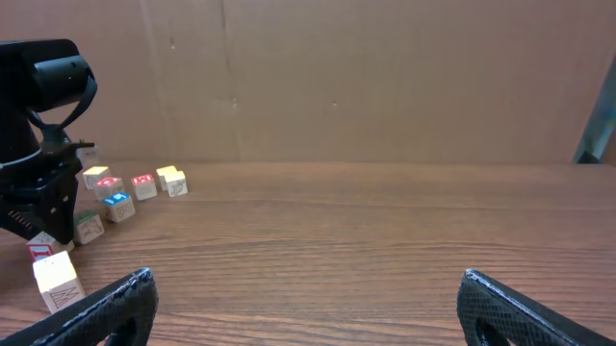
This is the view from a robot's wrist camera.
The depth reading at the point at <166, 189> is 53.5 cm.
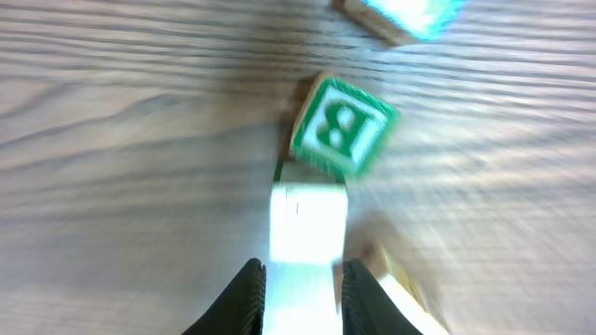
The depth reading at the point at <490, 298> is 16.9 cm.
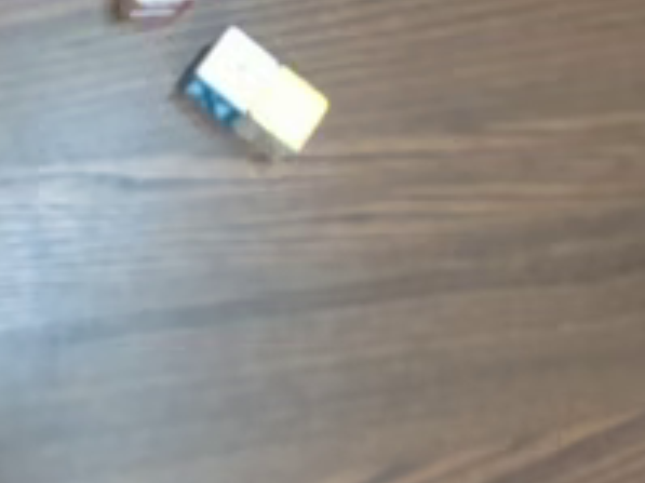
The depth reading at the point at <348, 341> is 52.3 cm.
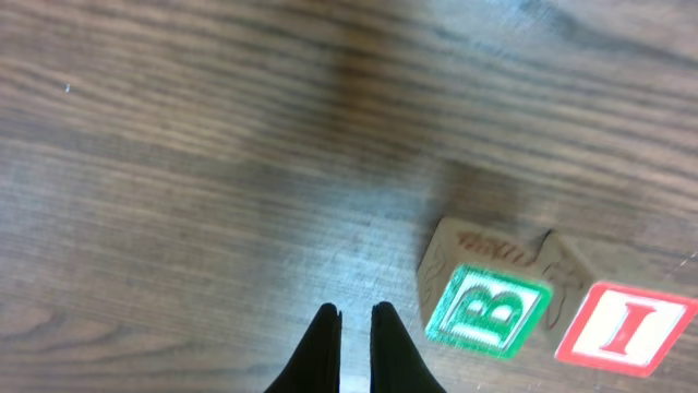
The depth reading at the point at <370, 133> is 11.7 cm.
